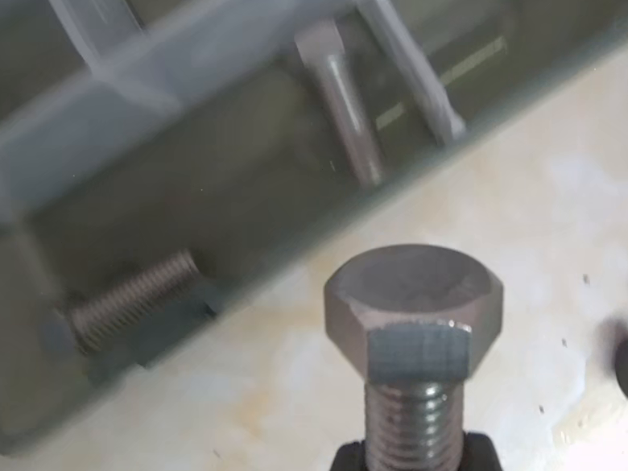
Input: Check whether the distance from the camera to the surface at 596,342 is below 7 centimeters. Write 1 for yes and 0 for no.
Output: 0
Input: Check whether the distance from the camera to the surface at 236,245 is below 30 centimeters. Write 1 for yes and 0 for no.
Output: 1
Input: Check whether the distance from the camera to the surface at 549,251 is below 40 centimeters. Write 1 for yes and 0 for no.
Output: 1
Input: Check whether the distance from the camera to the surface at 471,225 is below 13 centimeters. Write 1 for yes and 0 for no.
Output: 0
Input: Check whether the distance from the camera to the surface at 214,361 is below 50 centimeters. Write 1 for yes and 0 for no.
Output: 1
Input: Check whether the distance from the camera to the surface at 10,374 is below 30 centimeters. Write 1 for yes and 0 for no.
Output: 1
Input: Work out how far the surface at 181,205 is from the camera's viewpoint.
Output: 20.2 centimeters
